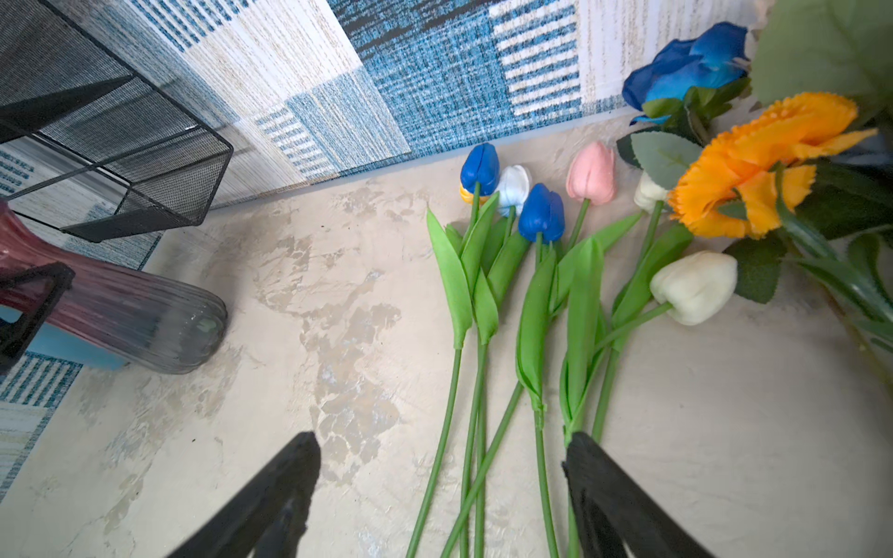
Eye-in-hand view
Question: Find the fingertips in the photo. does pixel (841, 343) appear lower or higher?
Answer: higher

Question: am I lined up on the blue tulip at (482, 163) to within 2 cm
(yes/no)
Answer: no

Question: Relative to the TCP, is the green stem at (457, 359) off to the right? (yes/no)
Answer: yes

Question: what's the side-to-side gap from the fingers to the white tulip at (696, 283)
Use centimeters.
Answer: right: 14.6 cm

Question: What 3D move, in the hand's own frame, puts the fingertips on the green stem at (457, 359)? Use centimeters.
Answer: right: 1.4 cm, down: 7.1 cm, forward: 12.2 cm

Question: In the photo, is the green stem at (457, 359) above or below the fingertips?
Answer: above

